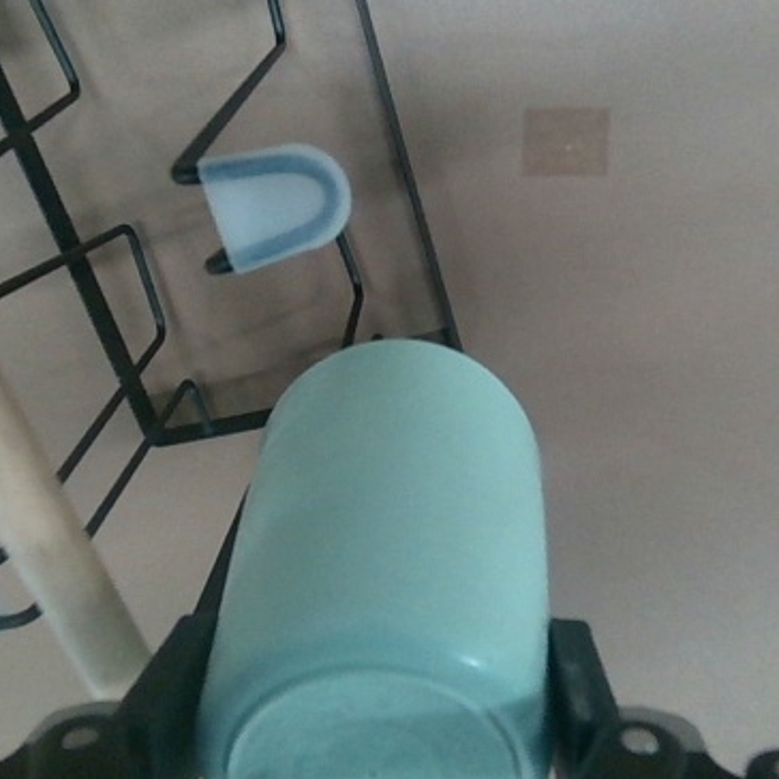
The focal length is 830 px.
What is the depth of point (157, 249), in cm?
30.7
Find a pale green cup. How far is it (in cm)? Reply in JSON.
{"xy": [375, 728], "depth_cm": 12.3}
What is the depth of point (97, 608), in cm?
16.7
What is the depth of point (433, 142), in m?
0.289
